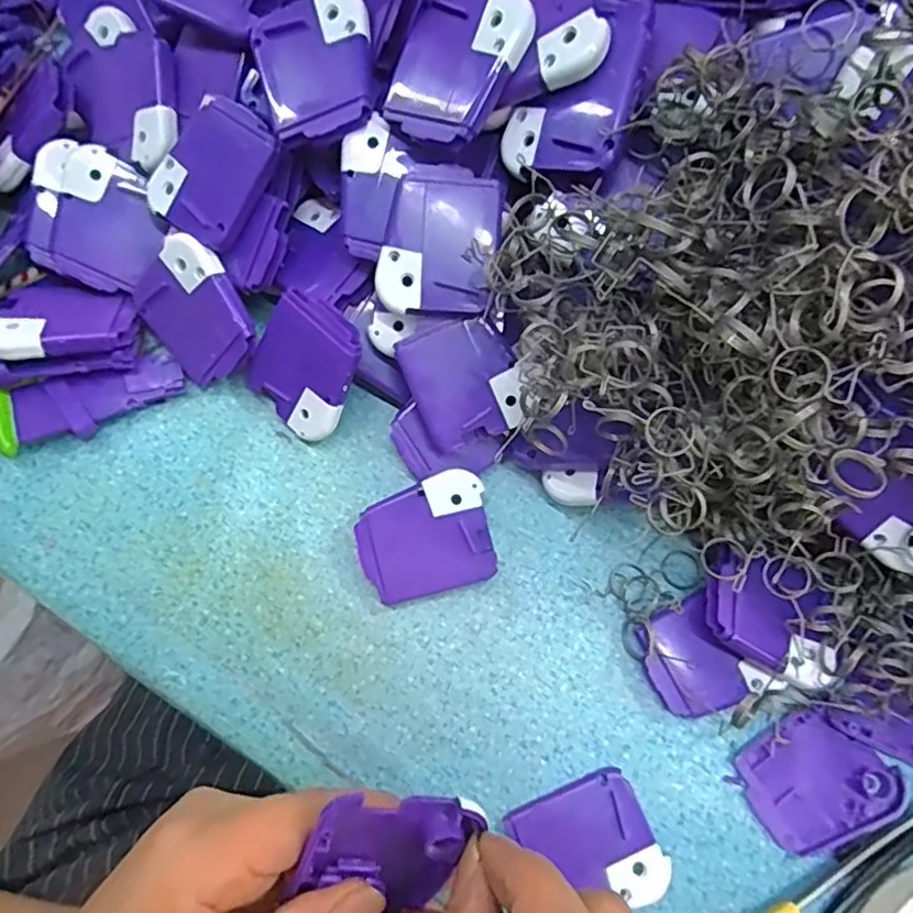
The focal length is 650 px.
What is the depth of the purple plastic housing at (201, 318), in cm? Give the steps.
Edge pixels: (158, 254), (243, 361)
Physical span ≈ 6.6 cm
Apparent span = √((243 − 158)² + (361 − 254)²) = 137 px
Distance from the camera = focal length × physical span ÷ apparent span = 650 × 6.6 ÷ 137 = 31.3 cm
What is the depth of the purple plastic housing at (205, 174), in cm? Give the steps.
Edge pixels: (252, 112), (175, 228)
Physical span ≈ 6.4 cm
Apparent span = √((252 − 175)² + (228 − 112)²) = 139 px
Distance from the camera = focal length × physical span ÷ apparent span = 650 × 6.4 ÷ 139 = 29.9 cm
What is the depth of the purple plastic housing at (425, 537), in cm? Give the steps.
Edge pixels: (357, 556), (487, 520)
Physical span ≈ 6.3 cm
Apparent span = √((487 − 357)² + (556 − 520)²) = 135 px
Distance from the camera = focal length × physical span ÷ apparent span = 650 × 6.3 ÷ 135 = 30.3 cm
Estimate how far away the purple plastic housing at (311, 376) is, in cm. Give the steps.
Edge pixels: (338, 311), (289, 429)
Physical span ≈ 6.1 cm
Apparent span = √((338 − 289)² + (429 − 311)²) = 128 px
Distance from the camera = focal length × physical span ÷ apparent span = 650 × 6.1 ÷ 128 = 31.0 cm
